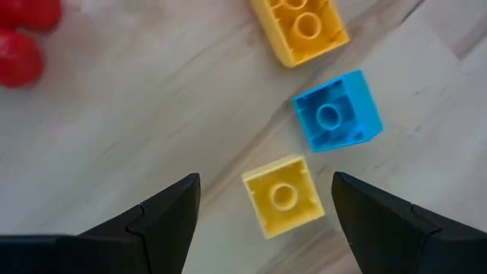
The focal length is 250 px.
Determine whether the small square yellow plastic brick located at [286, 202] lies to the left or right of the gripper fingers in image coordinates.
Right
With the small blue plastic brick located at [335, 109] held still, would the gripper need to move right to line up with it?
Yes
Judging by the image, which way, down or up, should the small square yellow plastic brick located at [286, 202] go to reach the small blue plastic brick located at [335, 109]?
Up
